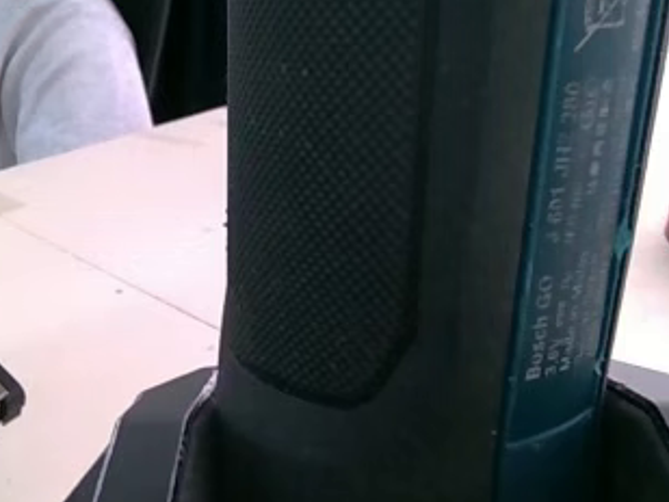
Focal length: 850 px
The spot at column 105, row 466 lies at roughly 0.071 m from the camera.
In camera coordinates, the spot at column 369, row 193 has a depth of 0.066 m.
Relative to the camera, the spot at column 89, row 48 sits at a depth of 0.877 m.
The depth of the spot at column 11, row 228 is 0.557 m.
From the lens, the spot at column 371, row 316 is about 0.067 m away.
From where the picture was taken, the spot at column 382, row 252 is about 0.066 m away.
